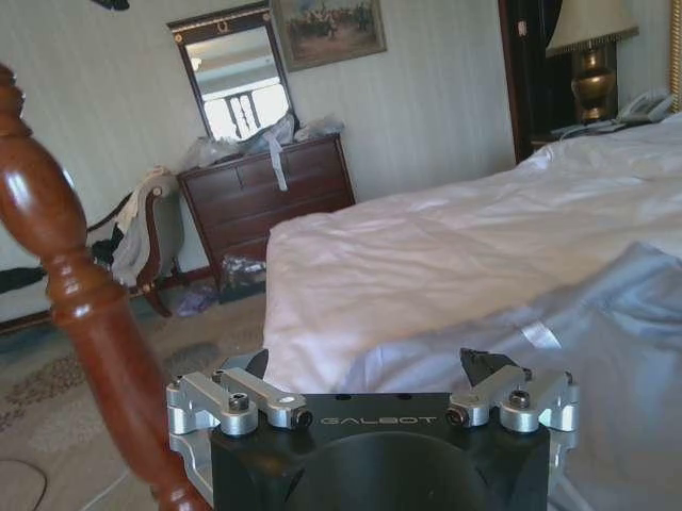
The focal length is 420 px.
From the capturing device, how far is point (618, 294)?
0.550m

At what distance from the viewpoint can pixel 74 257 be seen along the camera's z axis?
1.605 feet

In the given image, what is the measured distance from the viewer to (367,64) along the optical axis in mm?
3352

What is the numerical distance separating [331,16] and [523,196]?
104.58 inches

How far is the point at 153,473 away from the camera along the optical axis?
0.562m

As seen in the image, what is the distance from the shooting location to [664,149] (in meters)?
1.166

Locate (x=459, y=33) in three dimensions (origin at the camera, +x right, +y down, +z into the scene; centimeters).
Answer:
(95.5, -186.2, 340.2)

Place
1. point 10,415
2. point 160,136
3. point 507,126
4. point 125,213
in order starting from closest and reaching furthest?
point 10,415 < point 125,213 < point 160,136 < point 507,126

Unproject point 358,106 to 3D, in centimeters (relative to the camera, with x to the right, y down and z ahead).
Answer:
(12.9, -126.6, 343.4)

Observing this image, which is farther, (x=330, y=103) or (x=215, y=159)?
(x=330, y=103)

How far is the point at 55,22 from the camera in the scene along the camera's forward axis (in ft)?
9.626

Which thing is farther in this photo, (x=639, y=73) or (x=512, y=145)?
(x=512, y=145)

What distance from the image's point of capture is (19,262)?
3.314 meters

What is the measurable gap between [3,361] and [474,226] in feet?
10.506

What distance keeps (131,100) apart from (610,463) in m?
3.601

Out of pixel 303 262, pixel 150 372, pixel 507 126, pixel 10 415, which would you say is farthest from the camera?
pixel 507 126

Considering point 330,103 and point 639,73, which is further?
point 330,103

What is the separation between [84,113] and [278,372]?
332.4cm

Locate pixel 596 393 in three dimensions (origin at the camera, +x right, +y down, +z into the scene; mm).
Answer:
(259, 136, 426)

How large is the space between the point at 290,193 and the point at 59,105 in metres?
1.841

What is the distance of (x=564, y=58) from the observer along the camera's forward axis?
131.83 inches

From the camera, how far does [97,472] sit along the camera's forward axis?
1.503 metres

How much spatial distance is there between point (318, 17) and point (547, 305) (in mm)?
3310
